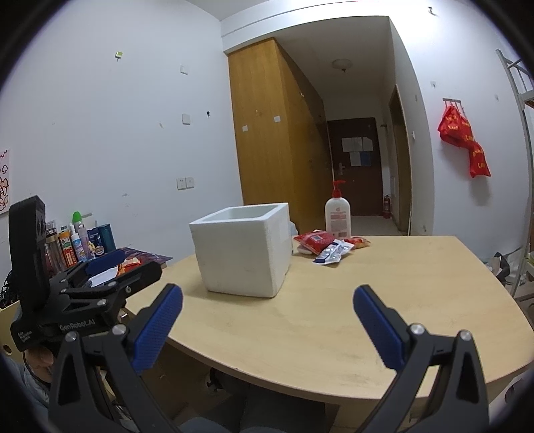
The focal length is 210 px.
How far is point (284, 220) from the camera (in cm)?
46.8
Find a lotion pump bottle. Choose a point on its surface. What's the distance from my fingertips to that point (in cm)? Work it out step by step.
Where the fingertips would meet: at (269, 283), depth ≈ 12.9 cm
Lotion pump bottle: at (338, 216), depth ≈ 61.2 cm
Forward = object depth − fingertip depth = 61.2 − 12.9 = 48.3 cm
Right of the fingertips ≈ 21.8 cm
Down from the fingertips ≈ -6.7 cm
Straight-line distance = √(forward² + right² + down²) = √(48.3² + 21.8² + (-6.7)²) = 53.4 cm
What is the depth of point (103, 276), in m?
0.529
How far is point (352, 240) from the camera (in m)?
0.563
